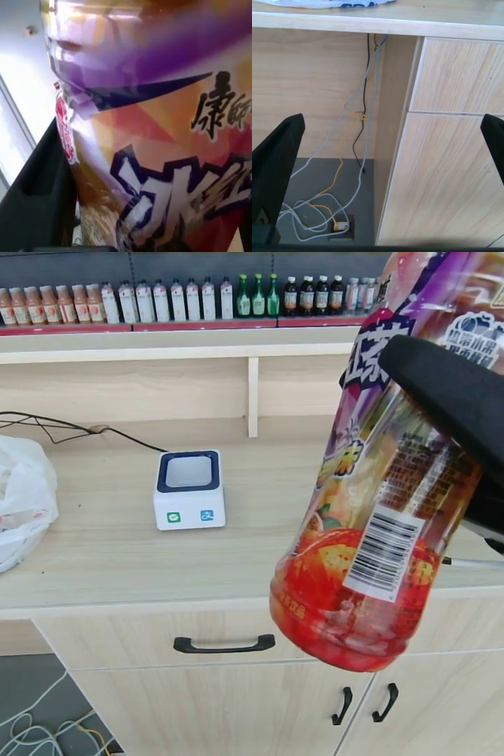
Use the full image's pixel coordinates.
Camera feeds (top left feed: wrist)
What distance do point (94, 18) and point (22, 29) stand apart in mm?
3504

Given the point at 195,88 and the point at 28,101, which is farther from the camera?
the point at 28,101

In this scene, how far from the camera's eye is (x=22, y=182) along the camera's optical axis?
3.22 inches

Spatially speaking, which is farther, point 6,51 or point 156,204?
point 6,51

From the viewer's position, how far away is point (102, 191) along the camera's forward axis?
0.079 metres

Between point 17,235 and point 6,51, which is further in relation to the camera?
point 6,51

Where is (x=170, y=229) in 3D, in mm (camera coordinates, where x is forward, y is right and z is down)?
(80, 12, 27)

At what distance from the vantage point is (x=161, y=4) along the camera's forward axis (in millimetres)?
54

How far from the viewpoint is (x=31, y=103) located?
11.046ft

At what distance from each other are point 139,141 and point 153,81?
0.57 inches

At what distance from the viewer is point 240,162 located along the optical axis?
0.074 metres

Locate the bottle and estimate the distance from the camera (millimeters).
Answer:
[186, 106], 62 millimeters

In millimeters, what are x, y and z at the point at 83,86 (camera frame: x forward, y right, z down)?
(65, -9, -9)

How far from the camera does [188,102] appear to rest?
2.45 inches

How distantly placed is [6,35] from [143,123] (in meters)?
3.555

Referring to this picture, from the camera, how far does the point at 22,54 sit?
3.276 meters

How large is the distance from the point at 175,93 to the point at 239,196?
39 millimetres

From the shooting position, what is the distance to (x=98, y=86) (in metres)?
0.063
